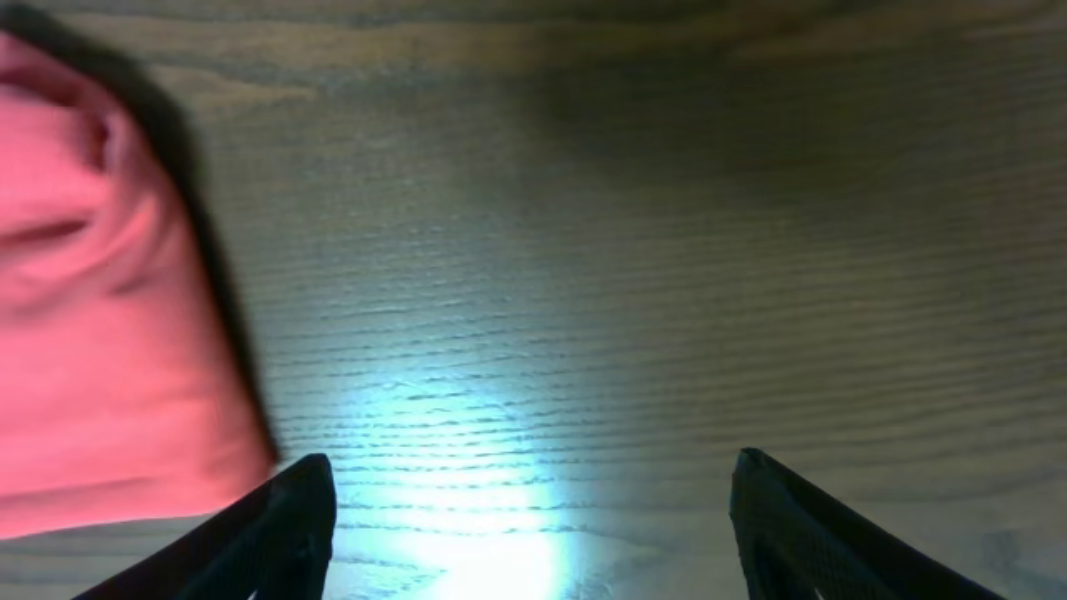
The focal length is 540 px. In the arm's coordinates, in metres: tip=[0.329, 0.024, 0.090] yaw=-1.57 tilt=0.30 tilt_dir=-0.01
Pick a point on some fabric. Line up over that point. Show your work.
Fabric: at (135, 439)
Where the gripper would land: (528, 358)
Gap right in the image ≈ -0.144 m
Gap up in the image ≈ -0.031 m
Image right, in the arm's axes = (cos(yaw), sin(yaw)) = (cos(-1.57), sin(-1.57)) = (0.001, -1.000)
Image up, in the arm's axes = (-sin(yaw), cos(yaw)) = (1.000, 0.001)
Move = gap right × image right + gap up × image up = -0.144 × (0.001, -1.000) + (-0.031) × (1.000, 0.001) = (-0.031, 0.144) m
New position = tip + move = (0.329, 0.024) + (-0.031, 0.144) = (0.298, 0.168) m
Distance to move = √((-0.031)² + 0.144²) = 0.147 m
Lined up before moving (within 0.02 m)? 0.147 ≥ 0.02, so no
